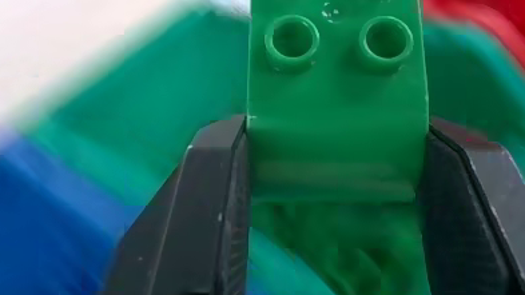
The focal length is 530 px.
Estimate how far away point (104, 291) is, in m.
0.06
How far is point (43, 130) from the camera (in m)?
0.18
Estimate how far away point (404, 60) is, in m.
0.09
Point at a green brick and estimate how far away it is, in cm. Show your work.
Location: (338, 98)
Edges: (249, 57), (422, 57)
Size in the image = 422 - 249 = 173 px
Real size: about 3.0 cm
Depth = focal length * real size / size in the image = 530 * 3.0 / 173 = 9.2 cm
